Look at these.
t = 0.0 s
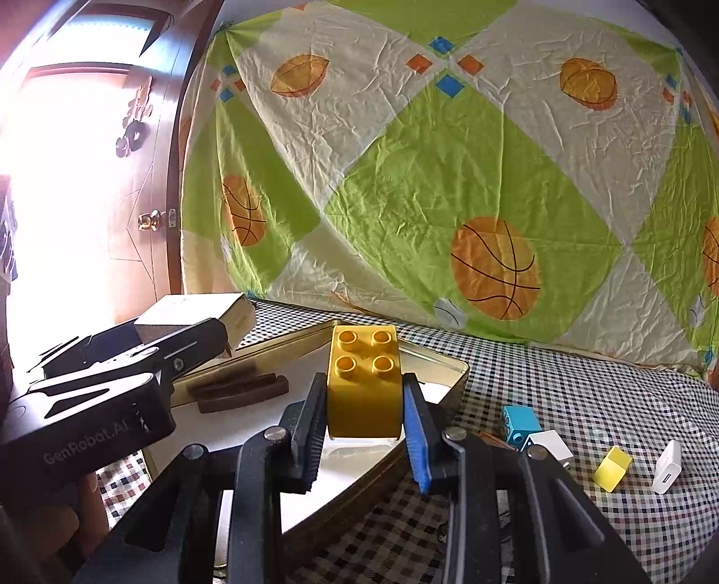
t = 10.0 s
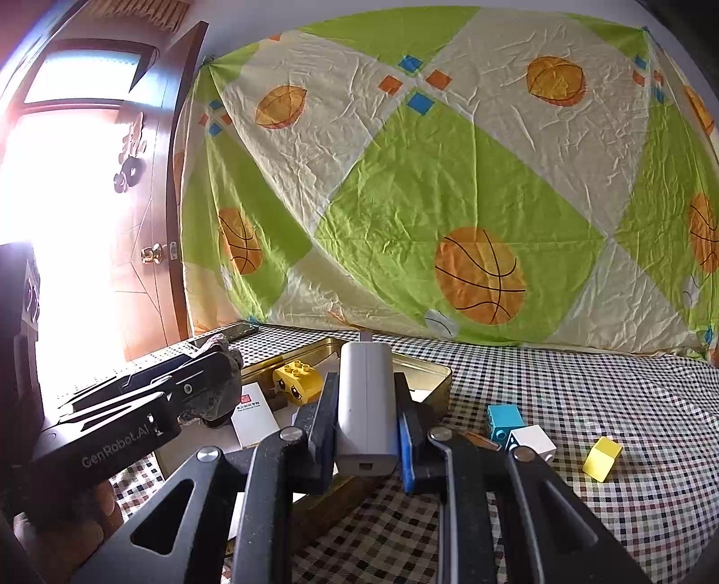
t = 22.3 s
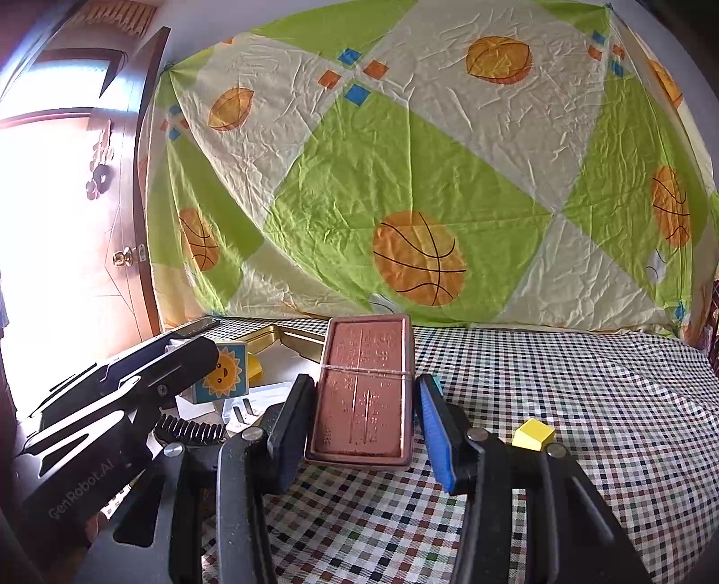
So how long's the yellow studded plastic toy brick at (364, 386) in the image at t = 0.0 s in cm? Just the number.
5.2

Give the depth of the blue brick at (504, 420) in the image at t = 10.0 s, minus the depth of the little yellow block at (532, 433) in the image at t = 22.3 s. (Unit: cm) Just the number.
4.1

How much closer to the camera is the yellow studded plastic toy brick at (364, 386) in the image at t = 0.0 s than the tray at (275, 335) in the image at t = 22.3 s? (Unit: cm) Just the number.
31.1

